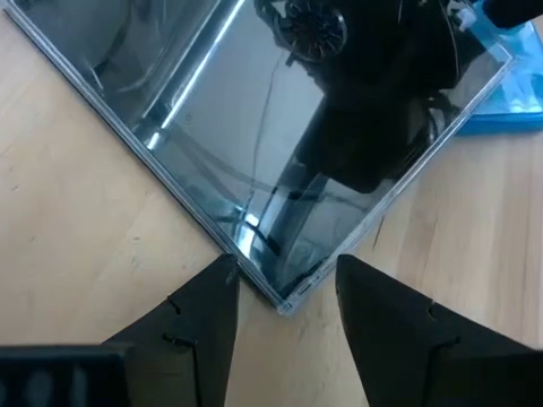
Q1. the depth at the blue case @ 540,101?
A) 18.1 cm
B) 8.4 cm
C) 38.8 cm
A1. A

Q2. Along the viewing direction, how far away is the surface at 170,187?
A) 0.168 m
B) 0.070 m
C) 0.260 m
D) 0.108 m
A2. D

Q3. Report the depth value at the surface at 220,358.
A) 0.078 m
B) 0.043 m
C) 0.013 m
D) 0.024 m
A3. A

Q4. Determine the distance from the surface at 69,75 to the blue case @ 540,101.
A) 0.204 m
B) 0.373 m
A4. A

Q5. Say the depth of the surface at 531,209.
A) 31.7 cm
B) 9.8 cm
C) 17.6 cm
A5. C

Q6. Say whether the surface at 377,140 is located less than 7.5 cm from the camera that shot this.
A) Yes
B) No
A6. B

